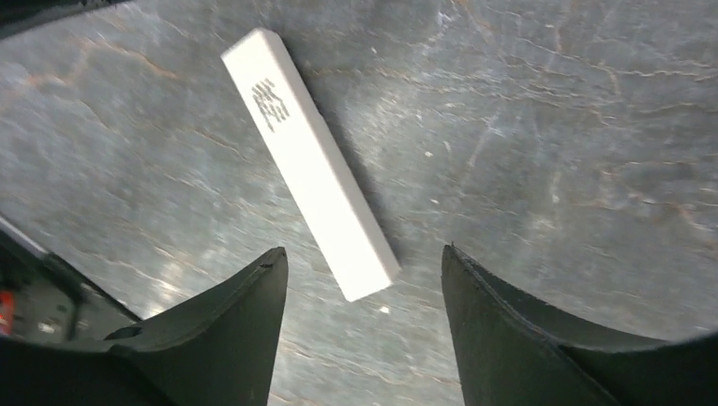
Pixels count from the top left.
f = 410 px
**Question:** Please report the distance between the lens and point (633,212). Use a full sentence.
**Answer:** From the viewpoint of this photo, point (633,212) is 19.2 centimeters away.

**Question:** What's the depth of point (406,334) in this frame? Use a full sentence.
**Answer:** The estimated depth of point (406,334) from the camera is 24.3 centimeters.

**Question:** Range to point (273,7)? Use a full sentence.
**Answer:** The camera's distance to point (273,7) comes out to 23.4 centimeters.

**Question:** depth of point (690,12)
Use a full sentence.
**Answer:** Looking through the camera, point (690,12) is about 17.2 centimeters away.

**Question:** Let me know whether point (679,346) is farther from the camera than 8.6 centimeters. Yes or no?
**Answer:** no

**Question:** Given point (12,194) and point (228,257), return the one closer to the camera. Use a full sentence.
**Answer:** Of point (12,194) and point (228,257), the camera is closer to point (228,257).

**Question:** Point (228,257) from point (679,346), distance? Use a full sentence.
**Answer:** The Euclidean distance from point (228,257) to point (679,346) measures 26.7 centimeters.

